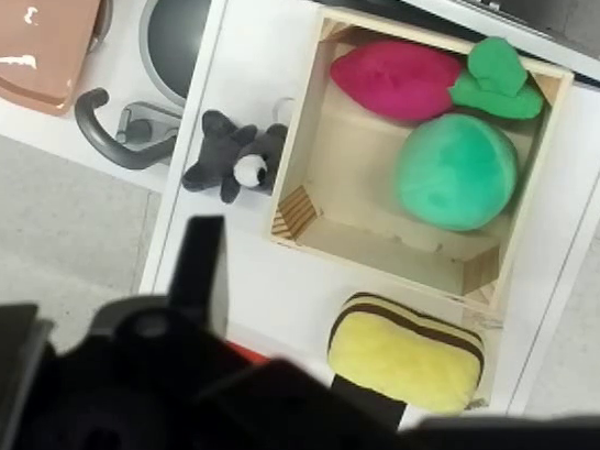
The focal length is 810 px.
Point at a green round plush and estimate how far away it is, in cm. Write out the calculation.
Position in the image: (454, 176)
Edges: (403, 145), (509, 198)
Apparent size = sqrt((509 - 403)^2 + (198 - 145)^2) = 119 px
Actual size ≈ 6.2 cm
Distance = focal length * actual size / apparent size = 810 * 6.2 / 119 = 42.2 cm
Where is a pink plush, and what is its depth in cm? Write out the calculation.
Position in the image: (396, 74)
Edges: (384, 116), (403, 41)
Apparent size = sqrt((403 - 384)^2 + (116 - 41)^2) = 77 px
Actual size ≈ 4.2 cm
Distance = focal length * actual size / apparent size = 810 * 4.2 / 77 = 44.2 cm
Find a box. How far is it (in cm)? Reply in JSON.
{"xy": [342, 217], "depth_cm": 50.0}
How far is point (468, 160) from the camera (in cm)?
41.1
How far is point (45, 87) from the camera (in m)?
0.947
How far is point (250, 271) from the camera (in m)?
0.525
